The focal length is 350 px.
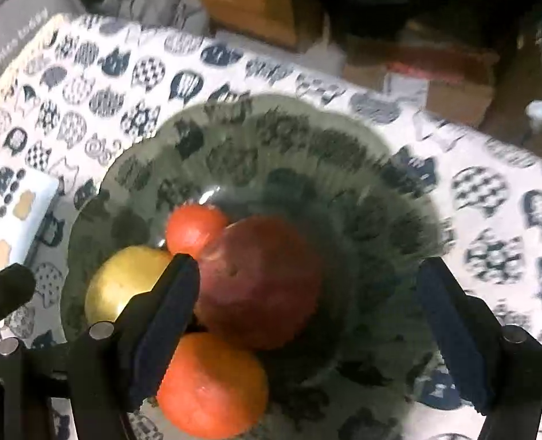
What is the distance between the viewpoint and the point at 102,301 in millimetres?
190

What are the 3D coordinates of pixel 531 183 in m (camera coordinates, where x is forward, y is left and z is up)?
(0.200, -0.183, 0.020)

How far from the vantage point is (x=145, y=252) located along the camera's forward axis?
216 mm

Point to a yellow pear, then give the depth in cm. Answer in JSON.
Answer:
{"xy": [120, 281], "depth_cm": 19.5}

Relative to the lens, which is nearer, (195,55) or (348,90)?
(348,90)

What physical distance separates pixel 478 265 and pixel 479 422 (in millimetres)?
103

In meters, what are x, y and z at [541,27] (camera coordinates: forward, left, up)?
(0.319, -0.363, 0.249)

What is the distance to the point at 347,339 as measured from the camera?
212 mm

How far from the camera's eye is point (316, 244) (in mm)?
241

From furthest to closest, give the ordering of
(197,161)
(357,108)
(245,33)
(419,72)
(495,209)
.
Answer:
1. (245,33)
2. (419,72)
3. (197,161)
4. (357,108)
5. (495,209)

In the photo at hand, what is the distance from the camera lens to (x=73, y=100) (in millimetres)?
318

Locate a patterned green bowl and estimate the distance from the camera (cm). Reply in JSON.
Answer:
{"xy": [264, 126], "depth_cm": 26.6}

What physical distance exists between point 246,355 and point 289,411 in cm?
5.7

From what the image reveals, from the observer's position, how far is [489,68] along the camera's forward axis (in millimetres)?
494

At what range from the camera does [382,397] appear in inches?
7.35

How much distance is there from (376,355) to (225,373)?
91mm

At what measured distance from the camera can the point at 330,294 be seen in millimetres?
227

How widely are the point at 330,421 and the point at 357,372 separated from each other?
0.036 m

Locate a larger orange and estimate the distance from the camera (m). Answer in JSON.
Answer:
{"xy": [213, 384], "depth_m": 0.169}

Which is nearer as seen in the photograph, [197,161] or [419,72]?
[197,161]
